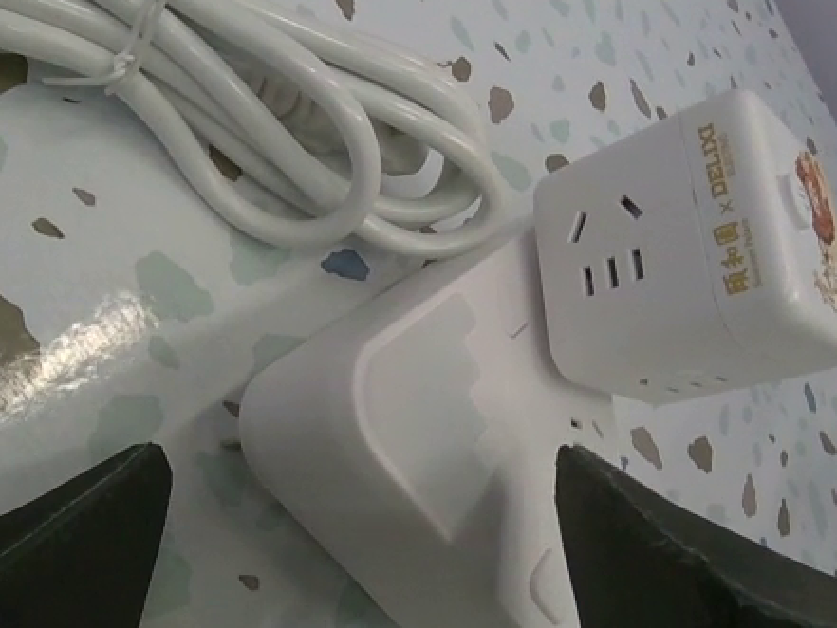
Query: find the forward offset of the white socket block at column 697, row 274 from the fingertips along the approach axis
Result: about 3.2 cm
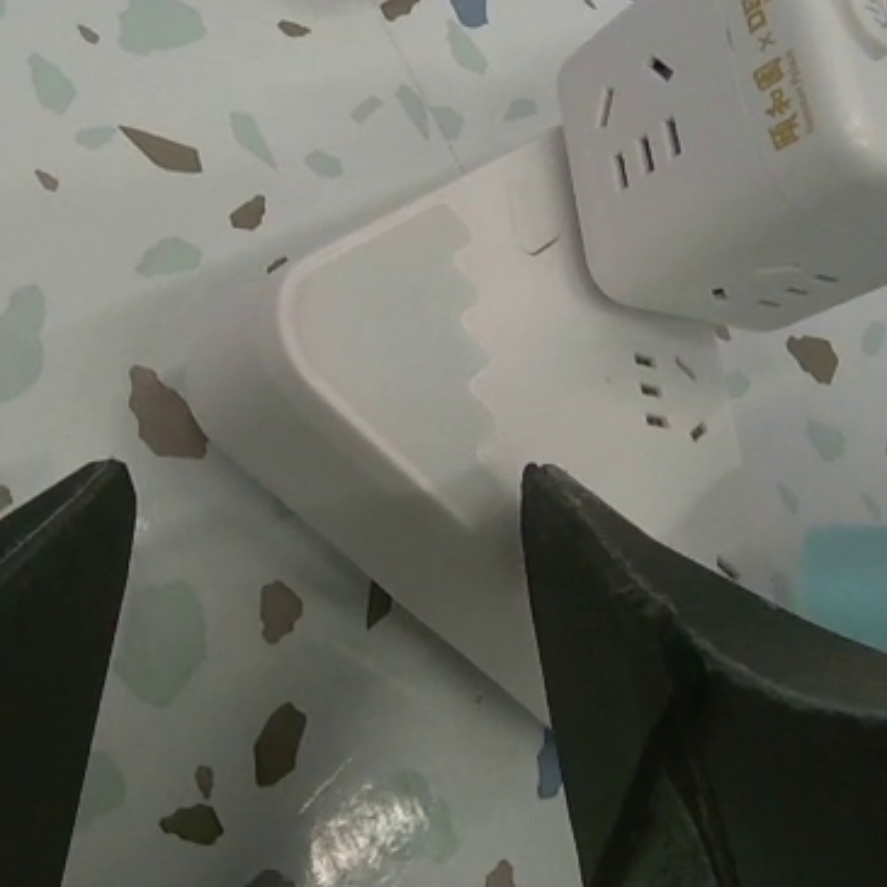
Query: find the forward offset of the plug at column 786, row 127 from the fingertips along the approach axis
Result: about 3.8 cm
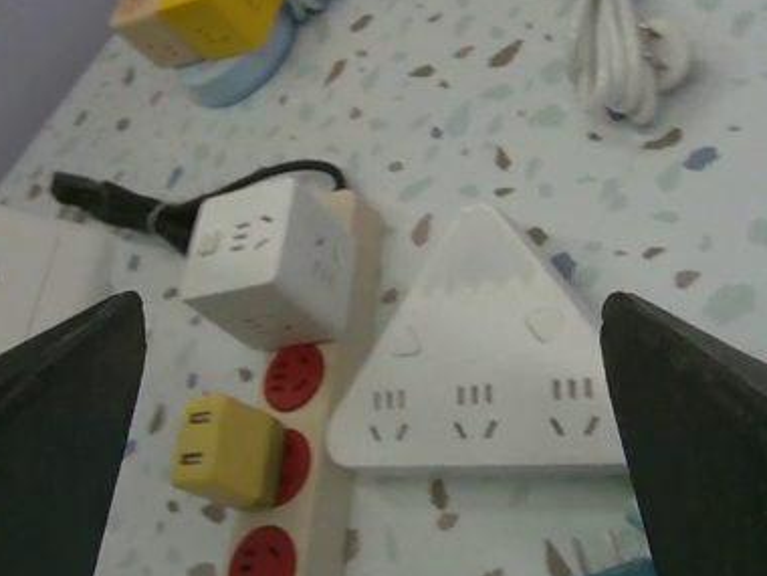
Query: find the forward offset of the yellow cube at column 227, row 461 from the fingertips along the approach axis
Result: about 5.3 cm
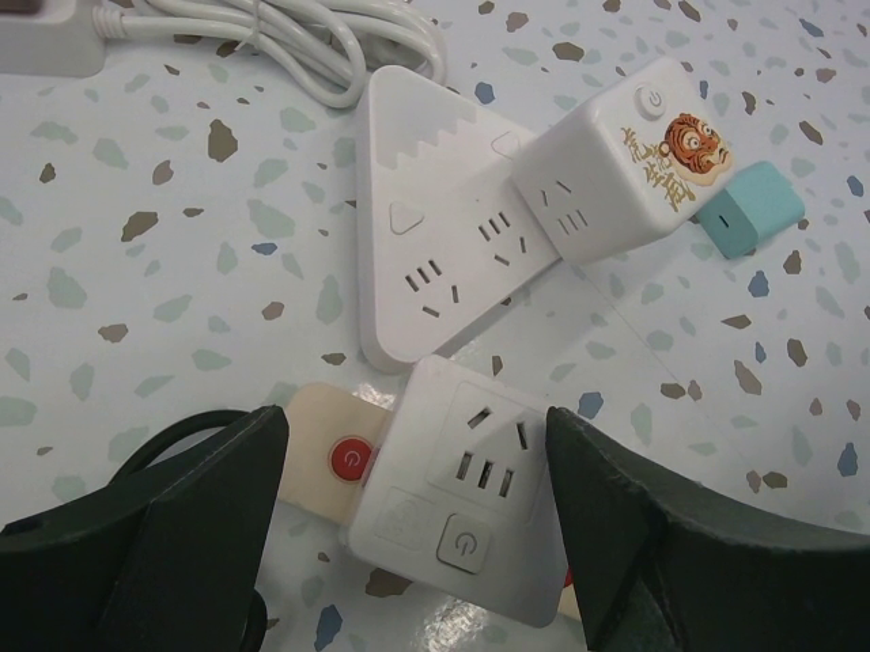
Query: find the forward offset of the small teal block from the fingertips along the approach axis
Result: about 15.9 cm
